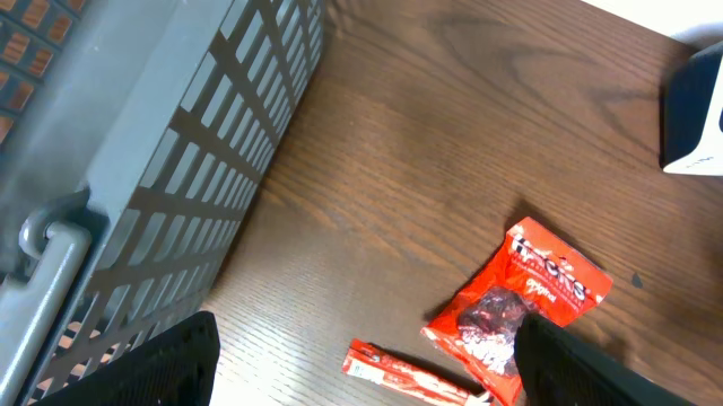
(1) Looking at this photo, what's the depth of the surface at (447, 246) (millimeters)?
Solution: 381
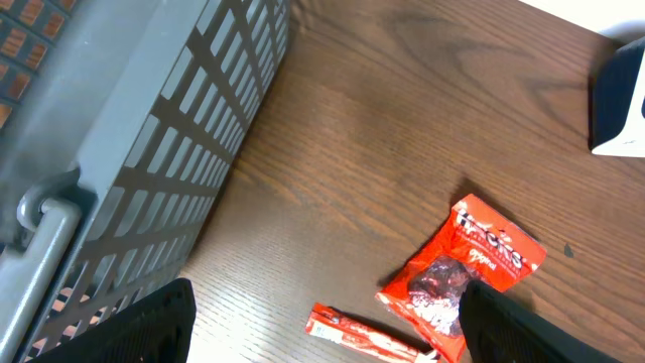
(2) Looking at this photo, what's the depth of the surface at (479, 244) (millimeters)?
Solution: 349
